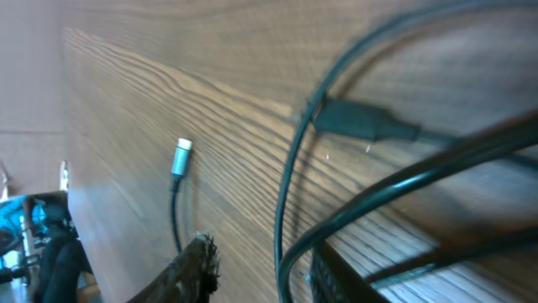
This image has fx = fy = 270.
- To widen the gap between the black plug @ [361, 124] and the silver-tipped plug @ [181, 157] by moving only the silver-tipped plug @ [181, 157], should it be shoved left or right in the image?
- Left
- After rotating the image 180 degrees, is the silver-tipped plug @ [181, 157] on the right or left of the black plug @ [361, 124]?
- Right
